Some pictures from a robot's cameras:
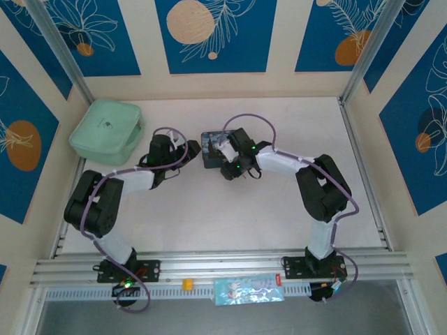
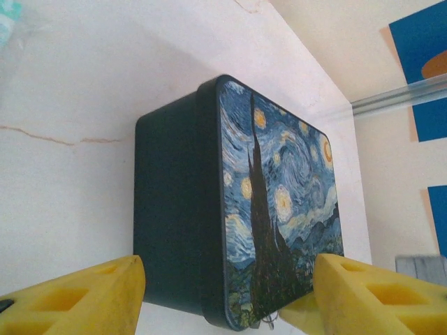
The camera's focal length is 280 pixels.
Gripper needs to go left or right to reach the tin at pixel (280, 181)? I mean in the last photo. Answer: Right
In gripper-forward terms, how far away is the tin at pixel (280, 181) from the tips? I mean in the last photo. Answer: 85 mm
